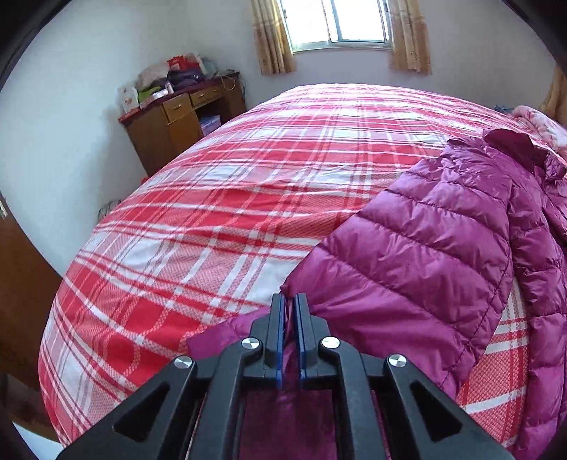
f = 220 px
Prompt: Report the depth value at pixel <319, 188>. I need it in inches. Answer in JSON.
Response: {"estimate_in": 9.7}

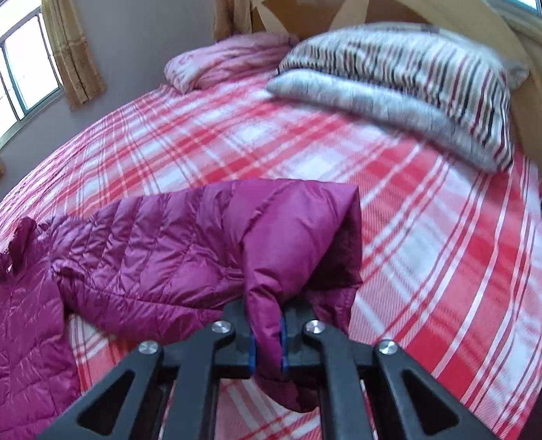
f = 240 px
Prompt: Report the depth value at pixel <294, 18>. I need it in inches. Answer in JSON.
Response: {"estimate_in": 30.0}

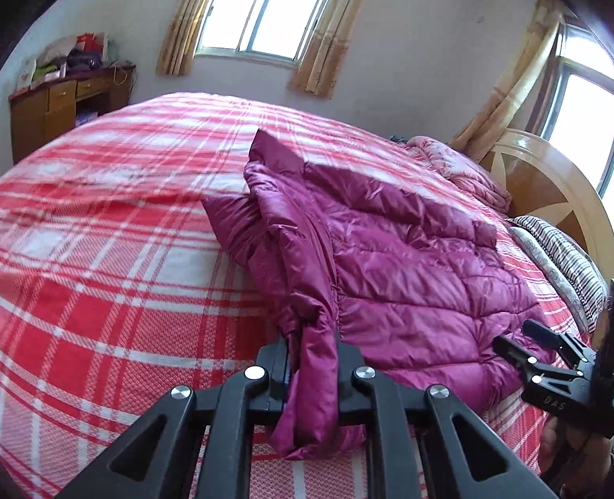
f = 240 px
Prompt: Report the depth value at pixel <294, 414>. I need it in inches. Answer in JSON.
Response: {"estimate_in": 2.6}

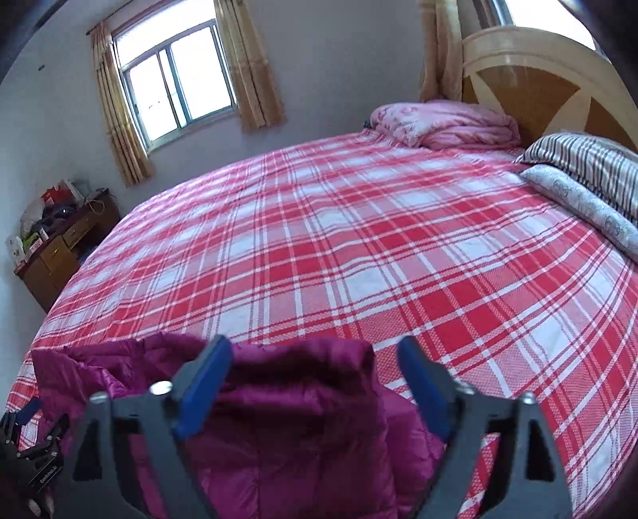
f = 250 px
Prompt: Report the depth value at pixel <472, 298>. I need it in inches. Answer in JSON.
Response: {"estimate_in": 9.4}

